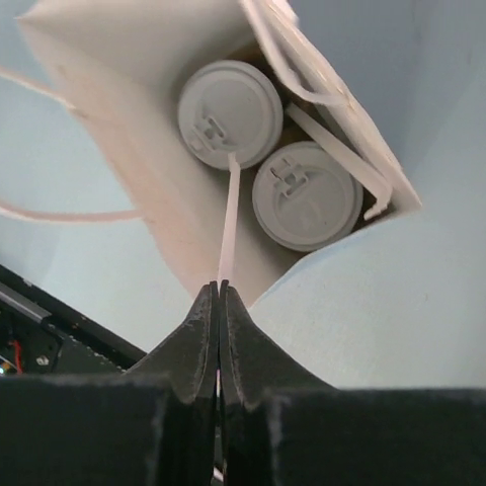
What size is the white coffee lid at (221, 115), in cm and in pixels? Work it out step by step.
Real size ≈ 8.7 cm
Endpoints: (178, 115), (282, 115)
Size in the image = 282 - 178 = 104 px
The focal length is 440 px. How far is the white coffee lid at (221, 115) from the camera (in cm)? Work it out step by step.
Distance from the camera = focal length × real size / size in the image = 440 × 8.7 / 104 = 36.8 cm
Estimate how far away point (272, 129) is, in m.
0.358
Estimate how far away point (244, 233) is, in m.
0.361
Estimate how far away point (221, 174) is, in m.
0.411
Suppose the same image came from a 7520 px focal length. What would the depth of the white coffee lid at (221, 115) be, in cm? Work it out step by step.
Distance from the camera = focal length × real size / size in the image = 7520 × 8.7 / 104 = 629.1 cm
